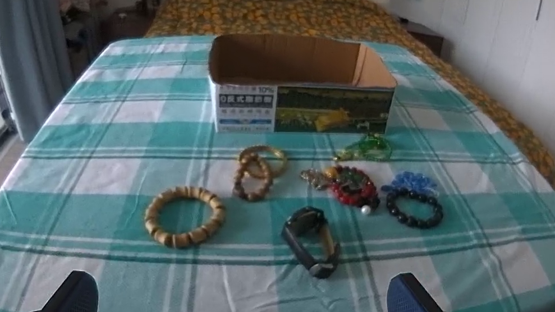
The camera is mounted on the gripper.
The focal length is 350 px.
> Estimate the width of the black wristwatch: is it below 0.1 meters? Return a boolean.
true
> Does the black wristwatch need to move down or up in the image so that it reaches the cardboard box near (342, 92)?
up
